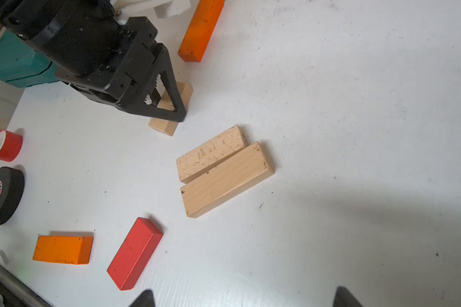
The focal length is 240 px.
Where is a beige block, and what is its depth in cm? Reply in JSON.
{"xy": [247, 168], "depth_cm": 21.9}
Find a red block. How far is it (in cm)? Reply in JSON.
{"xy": [137, 248], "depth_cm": 24.4}
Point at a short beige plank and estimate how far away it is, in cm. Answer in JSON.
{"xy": [166, 127], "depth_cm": 28.2}
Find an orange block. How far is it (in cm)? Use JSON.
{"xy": [200, 31], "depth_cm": 30.3}
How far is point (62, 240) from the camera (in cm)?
29.9
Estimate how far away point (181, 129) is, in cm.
28.6
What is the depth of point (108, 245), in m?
0.280
